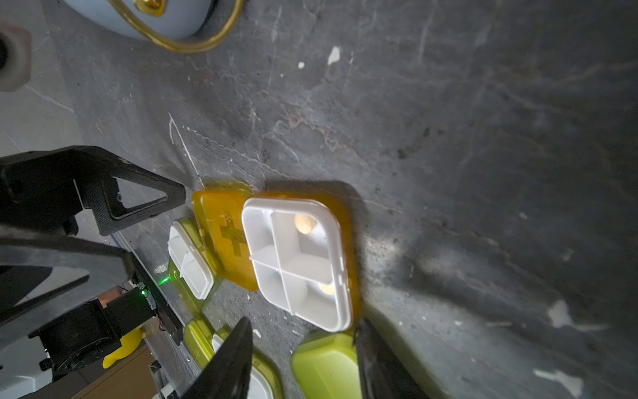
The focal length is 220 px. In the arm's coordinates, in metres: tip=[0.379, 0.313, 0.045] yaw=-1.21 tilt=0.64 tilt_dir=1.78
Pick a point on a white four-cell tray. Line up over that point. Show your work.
White four-cell tray: pixel (297, 262)
Spot straight below the gripper: (332, 298)
Gap right in the picture ~ -0.024 m
Gap up in the picture ~ 0.008 m
Picture right, in the arm's axes = (cos(yaw), sin(yaw)) = (cos(-1.21), sin(-1.21)) = (0.353, -0.936)
Picture up, in the arm's axes = (-sin(yaw), cos(yaw)) = (0.936, 0.353)
Move = gap right * picture right + gap up * picture up = -0.024 * (0.353, -0.936) + 0.008 * (0.936, 0.353) = (-0.001, 0.025) m
New position = tip + move = (0.379, 0.313) + (-0.001, 0.025) = (0.378, 0.338) m
Distance to move = sqrt((-0.001)**2 + 0.025**2) = 0.025 m
Lined up before moving (within 0.02 m)? 0.025 >= 0.02, so no
